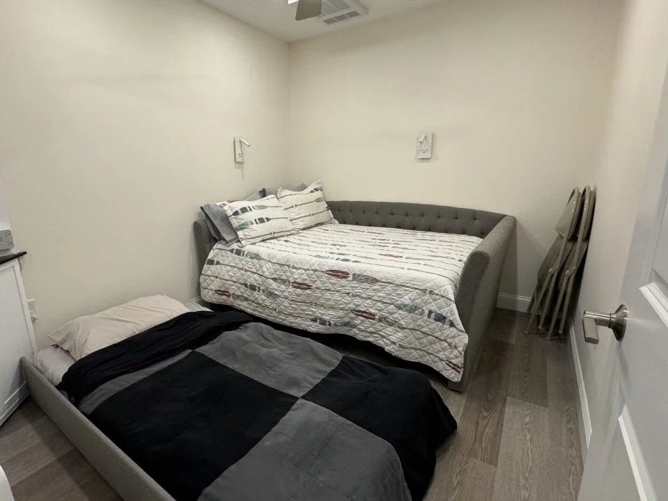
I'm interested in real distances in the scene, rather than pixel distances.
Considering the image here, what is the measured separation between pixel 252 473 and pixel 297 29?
3.77m

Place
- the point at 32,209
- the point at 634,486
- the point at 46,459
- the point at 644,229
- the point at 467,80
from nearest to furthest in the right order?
the point at 634,486, the point at 644,229, the point at 46,459, the point at 32,209, the point at 467,80

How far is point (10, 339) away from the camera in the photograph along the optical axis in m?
1.71

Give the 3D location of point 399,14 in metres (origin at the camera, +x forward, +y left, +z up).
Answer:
(3.29, -0.58, 2.14)

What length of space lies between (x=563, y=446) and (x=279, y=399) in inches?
52.9

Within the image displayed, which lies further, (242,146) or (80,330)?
(242,146)

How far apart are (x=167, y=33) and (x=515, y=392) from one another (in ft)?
11.1

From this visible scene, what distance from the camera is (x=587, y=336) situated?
776mm

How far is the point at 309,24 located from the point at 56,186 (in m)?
2.66

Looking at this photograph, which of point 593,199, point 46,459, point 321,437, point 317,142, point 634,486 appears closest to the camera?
point 634,486

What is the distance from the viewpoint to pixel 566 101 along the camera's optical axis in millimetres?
2881

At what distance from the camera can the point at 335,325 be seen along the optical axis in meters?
2.39

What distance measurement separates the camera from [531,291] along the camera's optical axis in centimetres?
325

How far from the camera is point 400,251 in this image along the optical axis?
268cm

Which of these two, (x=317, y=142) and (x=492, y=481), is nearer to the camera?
(x=492, y=481)

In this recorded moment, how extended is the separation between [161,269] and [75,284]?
64cm

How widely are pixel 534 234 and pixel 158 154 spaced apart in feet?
10.2

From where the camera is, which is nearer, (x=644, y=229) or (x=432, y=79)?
(x=644, y=229)

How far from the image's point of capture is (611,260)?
1.73 metres

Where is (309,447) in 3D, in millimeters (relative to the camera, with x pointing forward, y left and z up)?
(1230, 92, -686)

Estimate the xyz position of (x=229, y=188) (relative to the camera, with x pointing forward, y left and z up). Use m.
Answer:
(3.28, 1.01, 0.58)

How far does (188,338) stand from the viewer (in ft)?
6.26

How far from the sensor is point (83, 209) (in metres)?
2.17
